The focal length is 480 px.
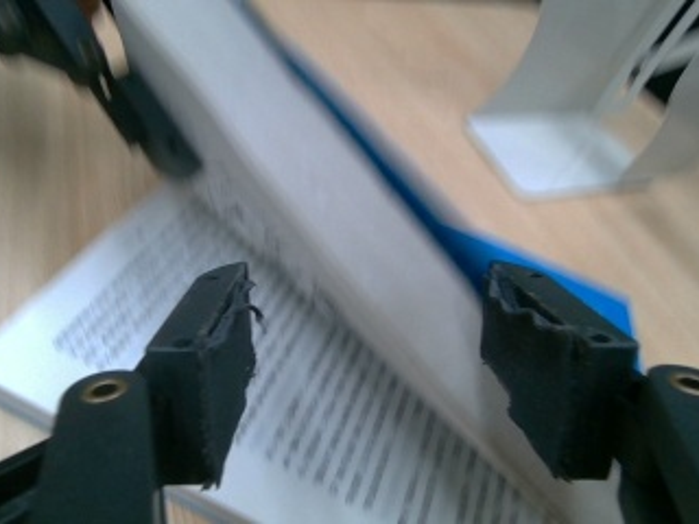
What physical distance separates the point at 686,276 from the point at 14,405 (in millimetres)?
380

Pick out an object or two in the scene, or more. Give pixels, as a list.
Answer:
- open book (304, 186)

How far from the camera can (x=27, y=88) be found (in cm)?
28.8

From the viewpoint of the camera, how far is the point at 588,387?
0.223ft

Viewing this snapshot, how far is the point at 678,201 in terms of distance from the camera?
374mm

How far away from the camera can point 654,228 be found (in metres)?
0.34

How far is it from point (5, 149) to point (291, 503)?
242 millimetres

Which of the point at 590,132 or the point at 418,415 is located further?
the point at 590,132

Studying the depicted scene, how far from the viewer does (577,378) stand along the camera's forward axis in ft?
0.23

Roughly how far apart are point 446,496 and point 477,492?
0.044 ft

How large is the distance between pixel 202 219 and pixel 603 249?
0.25 metres

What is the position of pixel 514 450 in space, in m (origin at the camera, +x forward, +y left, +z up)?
(0.129, -0.044, -0.051)

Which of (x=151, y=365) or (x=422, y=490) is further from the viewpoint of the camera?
(x=422, y=490)

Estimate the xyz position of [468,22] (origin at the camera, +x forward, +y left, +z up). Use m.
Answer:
(0.499, -0.124, 0.250)

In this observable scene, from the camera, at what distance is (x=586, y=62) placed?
36.8cm

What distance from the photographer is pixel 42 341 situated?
0.19 metres

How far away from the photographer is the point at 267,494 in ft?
0.56

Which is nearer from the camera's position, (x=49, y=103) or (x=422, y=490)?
(x=422, y=490)
